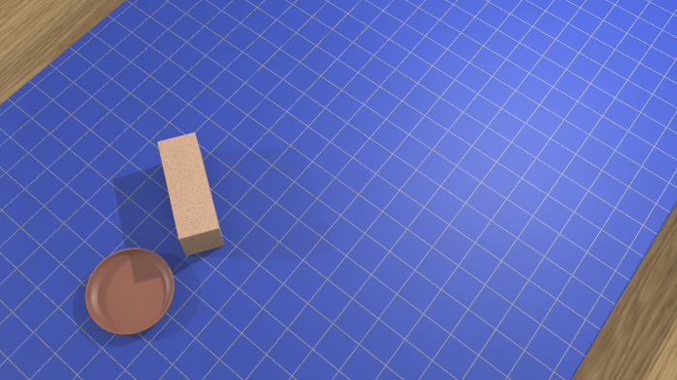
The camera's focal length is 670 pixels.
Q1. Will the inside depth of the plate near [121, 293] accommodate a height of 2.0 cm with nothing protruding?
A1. no

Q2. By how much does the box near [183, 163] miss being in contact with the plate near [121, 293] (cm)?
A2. 3.1

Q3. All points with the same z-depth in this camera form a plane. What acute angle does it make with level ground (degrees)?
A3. 25

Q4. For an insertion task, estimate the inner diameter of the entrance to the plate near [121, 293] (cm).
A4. 12.9

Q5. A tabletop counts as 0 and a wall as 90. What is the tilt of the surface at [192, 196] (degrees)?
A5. 0

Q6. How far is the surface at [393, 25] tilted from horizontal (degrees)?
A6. 0

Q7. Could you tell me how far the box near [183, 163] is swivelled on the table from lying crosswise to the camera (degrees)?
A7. 72

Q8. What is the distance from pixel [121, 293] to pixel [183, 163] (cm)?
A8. 22.3

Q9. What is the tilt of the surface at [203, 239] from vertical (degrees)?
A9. 0

